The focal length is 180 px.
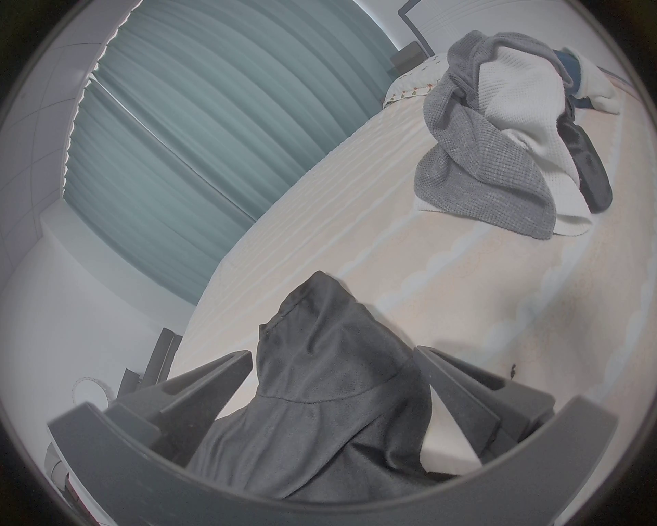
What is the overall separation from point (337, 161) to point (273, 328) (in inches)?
24.40

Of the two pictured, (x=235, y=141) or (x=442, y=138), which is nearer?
(x=442, y=138)

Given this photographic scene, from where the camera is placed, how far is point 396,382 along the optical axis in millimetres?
94

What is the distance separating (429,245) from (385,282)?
0.185ft

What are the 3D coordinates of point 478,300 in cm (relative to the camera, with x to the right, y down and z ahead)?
(10.7, 2.6, 10.1)

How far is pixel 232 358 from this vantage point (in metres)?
0.07

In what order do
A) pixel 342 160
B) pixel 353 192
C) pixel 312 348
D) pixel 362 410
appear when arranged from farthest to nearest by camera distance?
pixel 342 160 → pixel 353 192 → pixel 312 348 → pixel 362 410

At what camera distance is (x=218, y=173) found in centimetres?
114.4

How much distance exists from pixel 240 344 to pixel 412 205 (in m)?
0.35

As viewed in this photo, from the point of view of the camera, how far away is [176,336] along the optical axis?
1608mm

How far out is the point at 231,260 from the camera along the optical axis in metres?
0.94

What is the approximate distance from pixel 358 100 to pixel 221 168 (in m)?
1.11

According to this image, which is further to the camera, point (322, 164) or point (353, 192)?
point (322, 164)

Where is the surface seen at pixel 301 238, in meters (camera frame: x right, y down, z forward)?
(-0.056, -0.053, 0.377)

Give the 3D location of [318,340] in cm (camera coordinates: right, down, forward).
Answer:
(-0.9, 7.2, 15.8)

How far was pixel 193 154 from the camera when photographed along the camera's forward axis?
1013mm

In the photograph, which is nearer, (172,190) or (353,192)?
(353,192)

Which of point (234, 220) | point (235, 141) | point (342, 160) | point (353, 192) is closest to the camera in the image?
point (353, 192)

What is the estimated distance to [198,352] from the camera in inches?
17.09

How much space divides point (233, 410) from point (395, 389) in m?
0.24

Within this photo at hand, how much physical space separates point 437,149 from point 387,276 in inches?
6.31

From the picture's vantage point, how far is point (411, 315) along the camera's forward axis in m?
0.13

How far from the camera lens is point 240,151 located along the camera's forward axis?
1.08m
